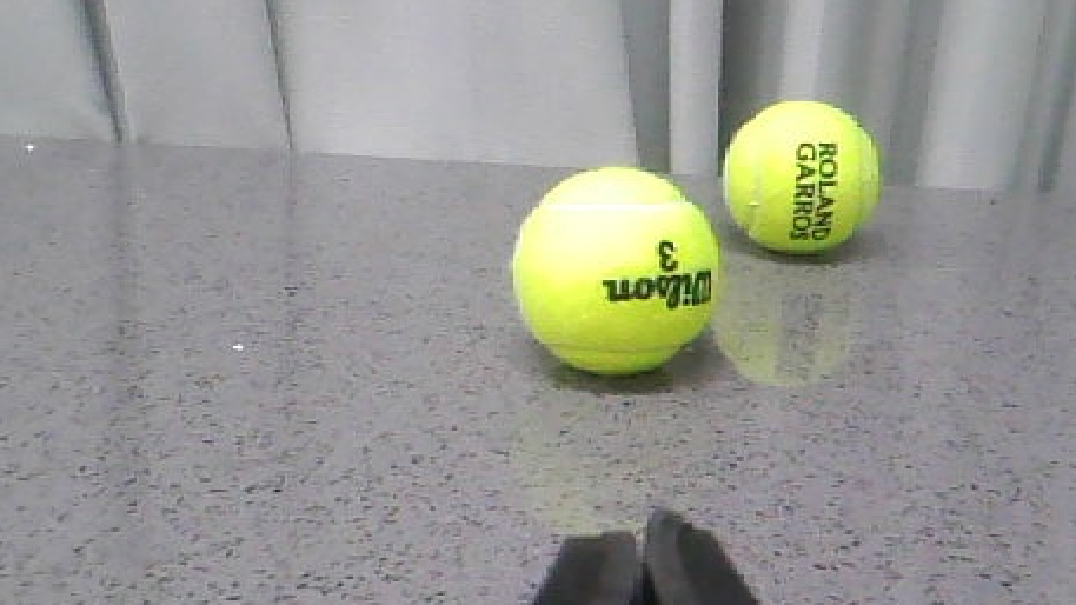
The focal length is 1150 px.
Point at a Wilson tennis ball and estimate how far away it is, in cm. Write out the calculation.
Location: (618, 253)
Edge pixels: (512, 270), (719, 270)
Size in pixels = 719 - 512 = 207 px
True size ≈ 6.6 cm
Distance from the camera = focal length * true size / size in pixels = 1150 * 6.6 / 207 = 36.7 cm
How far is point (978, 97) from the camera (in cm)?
62.7
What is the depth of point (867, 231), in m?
0.558
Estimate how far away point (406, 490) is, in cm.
31.5
